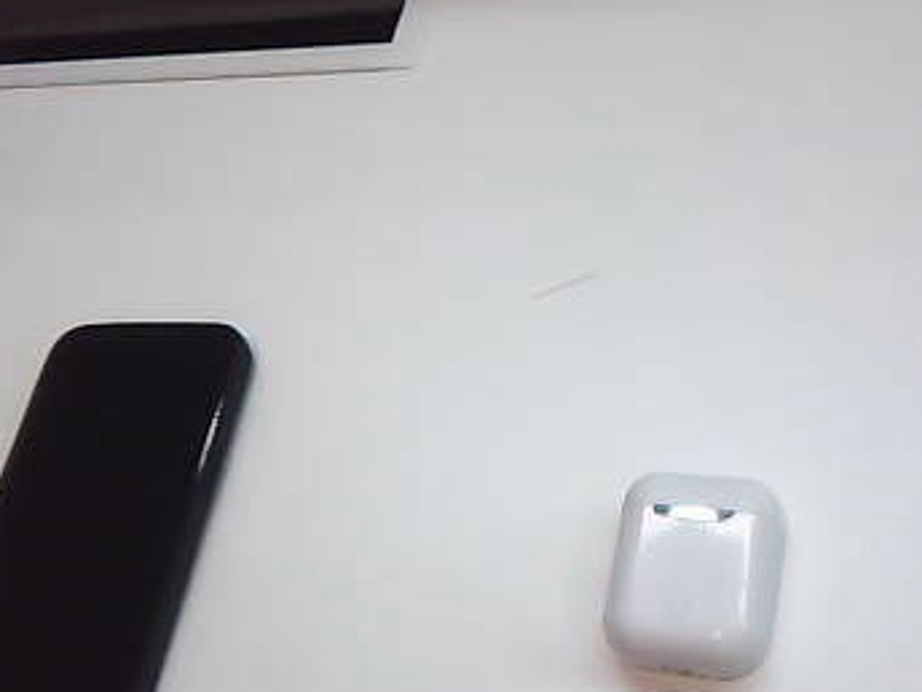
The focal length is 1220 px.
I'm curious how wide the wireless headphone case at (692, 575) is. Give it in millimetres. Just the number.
44
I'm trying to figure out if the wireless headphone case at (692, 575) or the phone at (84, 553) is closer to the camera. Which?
wireless headphone case
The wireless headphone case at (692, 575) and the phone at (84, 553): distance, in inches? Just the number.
7.8
